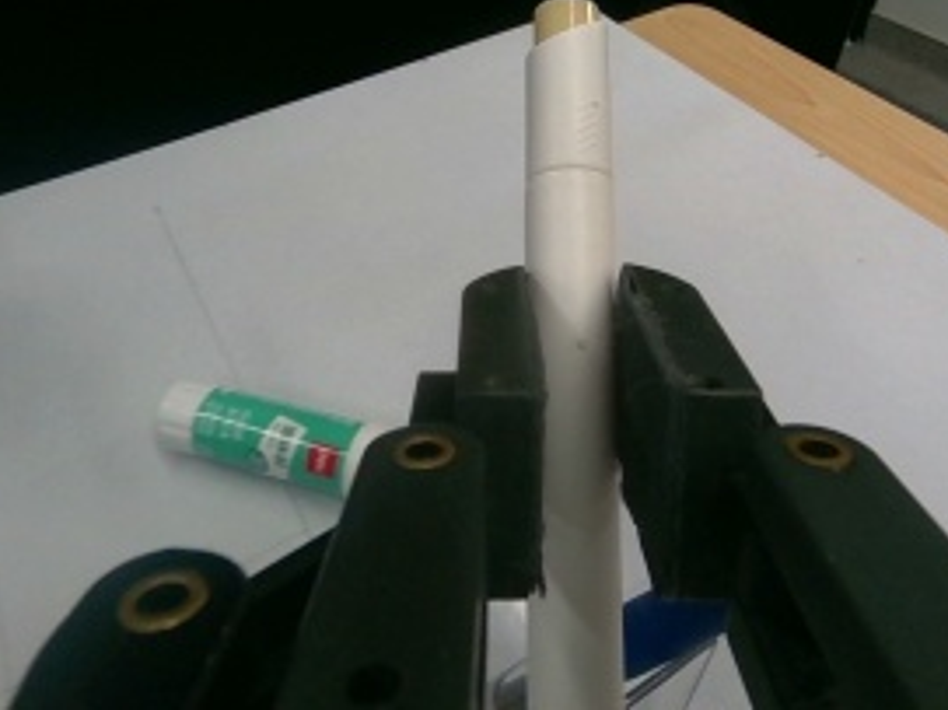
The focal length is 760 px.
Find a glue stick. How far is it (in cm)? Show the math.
Pixel: (253, 438)
Edges: (259, 473), (276, 401)
Apparent size = sqrt((276 - 259)**2 + (473 - 401)**2) = 74 px
Physical size ~ 2.4 cm
Depth = focal length * physical size / apparent size = 760 * 2.4 / 74 = 24.6 cm
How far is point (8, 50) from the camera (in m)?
0.513
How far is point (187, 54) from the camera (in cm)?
58.9
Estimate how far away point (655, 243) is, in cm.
34.4
